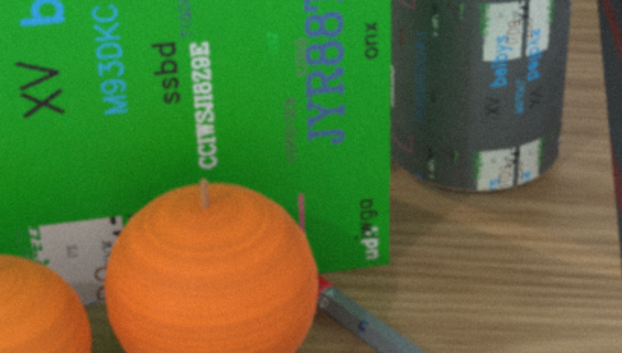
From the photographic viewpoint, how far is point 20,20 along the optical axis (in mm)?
482

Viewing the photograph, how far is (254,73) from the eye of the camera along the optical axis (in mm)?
509

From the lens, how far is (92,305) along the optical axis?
55.1 cm

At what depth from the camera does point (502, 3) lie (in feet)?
1.810

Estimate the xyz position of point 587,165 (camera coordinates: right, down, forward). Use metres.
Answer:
(0.117, -0.005, 0.621)

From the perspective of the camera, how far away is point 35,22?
484 millimetres

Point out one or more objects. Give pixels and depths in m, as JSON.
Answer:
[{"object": "can", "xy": [479, 34], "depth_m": 0.559}]

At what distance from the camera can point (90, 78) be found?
49.9 centimetres

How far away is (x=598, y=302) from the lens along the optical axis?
54.4 cm

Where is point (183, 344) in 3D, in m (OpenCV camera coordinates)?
(-0.041, 0.054, 0.473)

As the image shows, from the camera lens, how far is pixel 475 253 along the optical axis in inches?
22.49
